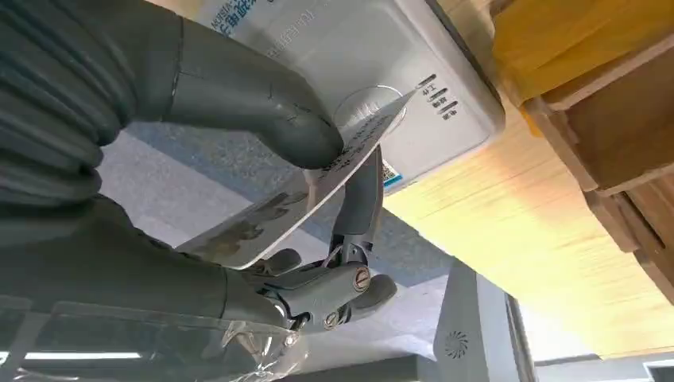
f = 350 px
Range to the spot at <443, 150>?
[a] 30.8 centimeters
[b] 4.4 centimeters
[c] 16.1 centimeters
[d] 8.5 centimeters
[c] 16.1 centimeters
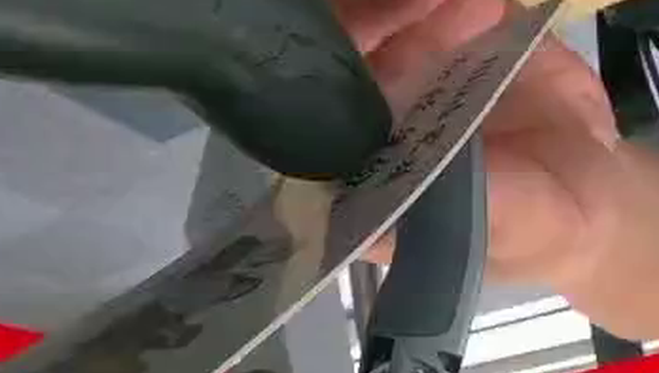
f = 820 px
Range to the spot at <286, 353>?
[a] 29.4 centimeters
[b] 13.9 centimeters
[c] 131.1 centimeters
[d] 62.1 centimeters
[c] 131.1 centimeters
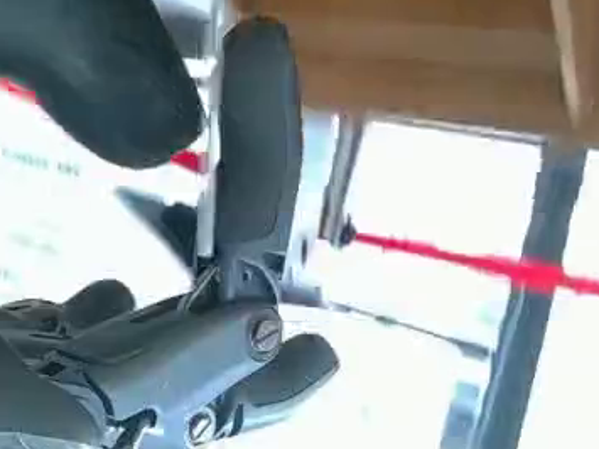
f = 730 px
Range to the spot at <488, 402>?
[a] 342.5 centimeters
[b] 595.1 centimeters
[a] 342.5 centimeters
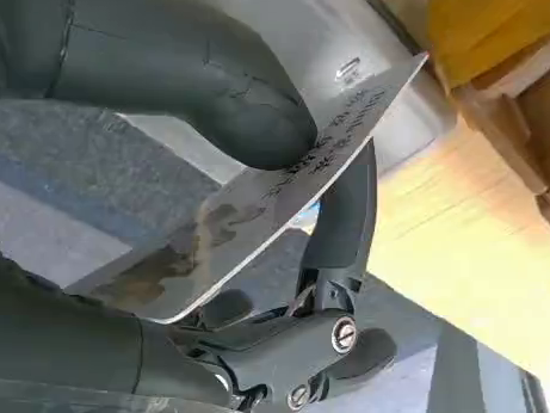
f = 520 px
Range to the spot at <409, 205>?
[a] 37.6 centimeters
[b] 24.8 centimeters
[b] 24.8 centimeters
